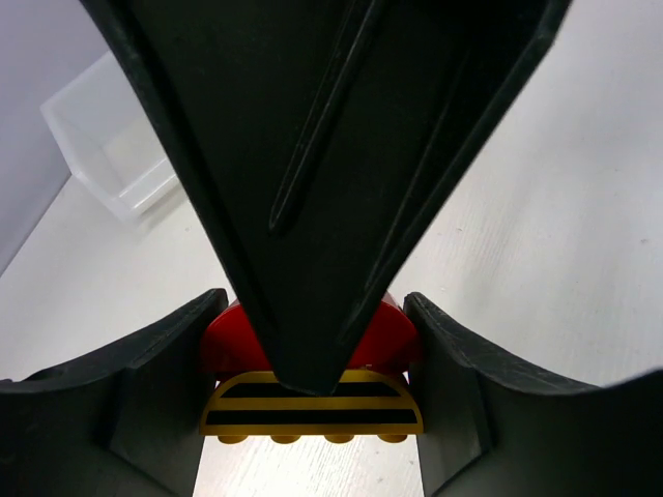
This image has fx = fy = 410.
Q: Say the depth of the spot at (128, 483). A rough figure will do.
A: 79 mm
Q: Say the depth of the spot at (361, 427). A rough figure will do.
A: 110 mm
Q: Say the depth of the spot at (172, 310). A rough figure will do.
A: 387 mm
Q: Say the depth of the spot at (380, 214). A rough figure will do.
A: 72 mm
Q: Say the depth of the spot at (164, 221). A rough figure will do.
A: 434 mm
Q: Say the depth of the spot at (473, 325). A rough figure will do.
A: 305 mm
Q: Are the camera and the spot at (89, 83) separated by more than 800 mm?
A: no
